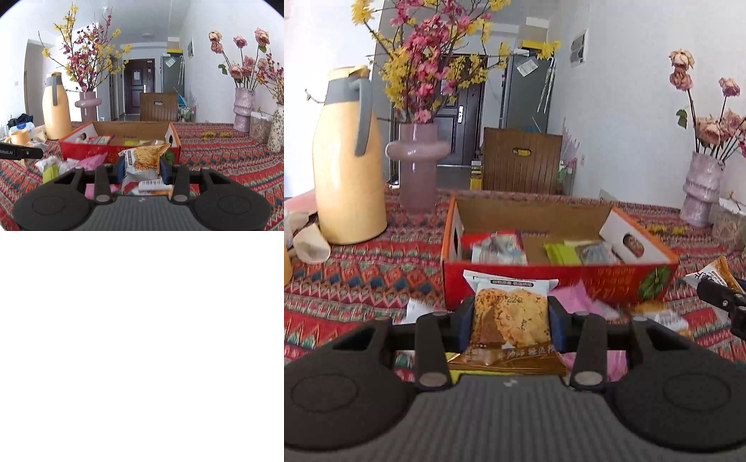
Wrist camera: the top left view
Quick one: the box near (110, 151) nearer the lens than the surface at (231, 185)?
no
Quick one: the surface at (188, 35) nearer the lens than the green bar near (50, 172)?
no
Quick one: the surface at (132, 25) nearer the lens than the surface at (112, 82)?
yes
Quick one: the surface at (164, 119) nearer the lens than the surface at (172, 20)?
yes
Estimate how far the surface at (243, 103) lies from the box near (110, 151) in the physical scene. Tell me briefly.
About 0.67 metres apart.
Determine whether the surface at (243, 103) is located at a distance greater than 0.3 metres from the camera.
yes
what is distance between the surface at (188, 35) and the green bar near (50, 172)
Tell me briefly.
About 2.86 metres apart.
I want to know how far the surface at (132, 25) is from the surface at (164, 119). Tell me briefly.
My estimate is 2.92 metres.
